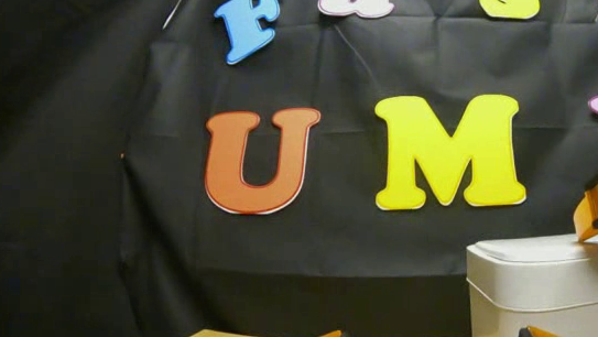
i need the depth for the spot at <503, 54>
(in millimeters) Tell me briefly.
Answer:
The depth of the spot at <503, 54> is 747mm.
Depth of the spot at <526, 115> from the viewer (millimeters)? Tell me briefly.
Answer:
From the lens, the spot at <526, 115> is about 687mm away.
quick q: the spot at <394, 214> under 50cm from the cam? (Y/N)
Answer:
N
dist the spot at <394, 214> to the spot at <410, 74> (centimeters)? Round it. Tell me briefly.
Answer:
The estimated distance from the spot at <410, 74> to the spot at <394, 214> is 38cm.
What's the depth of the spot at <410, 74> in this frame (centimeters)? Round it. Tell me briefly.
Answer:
The estimated depth of the spot at <410, 74> from the camera is 79cm.
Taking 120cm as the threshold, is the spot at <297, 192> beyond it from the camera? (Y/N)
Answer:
N
